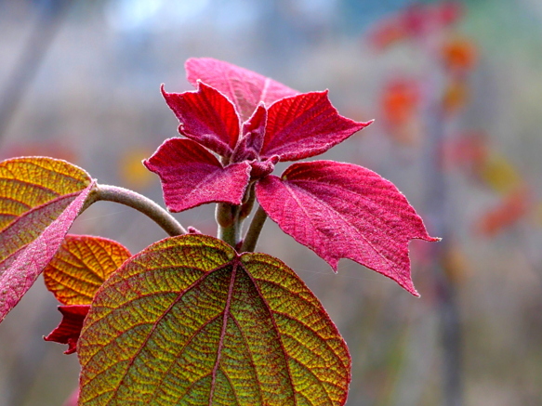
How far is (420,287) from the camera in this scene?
7.01 feet

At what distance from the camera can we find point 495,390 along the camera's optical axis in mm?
2720

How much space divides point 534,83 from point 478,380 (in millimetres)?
3766

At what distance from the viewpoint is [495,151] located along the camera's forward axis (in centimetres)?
414

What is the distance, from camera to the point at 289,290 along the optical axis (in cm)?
32

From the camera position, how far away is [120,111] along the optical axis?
4822 mm

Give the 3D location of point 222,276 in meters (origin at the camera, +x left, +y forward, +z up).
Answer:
(0.02, 0.33, -0.03)

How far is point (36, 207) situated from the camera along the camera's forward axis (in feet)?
1.17

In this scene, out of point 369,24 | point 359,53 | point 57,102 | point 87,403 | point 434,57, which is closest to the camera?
point 87,403

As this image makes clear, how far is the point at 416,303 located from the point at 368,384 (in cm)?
46

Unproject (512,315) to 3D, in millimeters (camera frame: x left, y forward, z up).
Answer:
(-1067, 3235, -496)

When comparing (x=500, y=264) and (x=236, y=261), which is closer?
(x=236, y=261)

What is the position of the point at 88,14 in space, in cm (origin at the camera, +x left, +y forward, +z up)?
(139, 602, 145)

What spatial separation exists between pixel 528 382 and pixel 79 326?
2740 mm

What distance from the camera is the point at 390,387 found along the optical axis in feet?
8.29

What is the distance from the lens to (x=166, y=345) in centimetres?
31

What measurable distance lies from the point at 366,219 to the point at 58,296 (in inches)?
6.4

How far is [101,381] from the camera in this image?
30cm

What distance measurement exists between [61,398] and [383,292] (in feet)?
3.89

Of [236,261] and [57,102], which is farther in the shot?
[57,102]

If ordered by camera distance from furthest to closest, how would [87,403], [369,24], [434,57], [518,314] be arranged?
[369,24], [518,314], [434,57], [87,403]

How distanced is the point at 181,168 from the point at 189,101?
4 centimetres
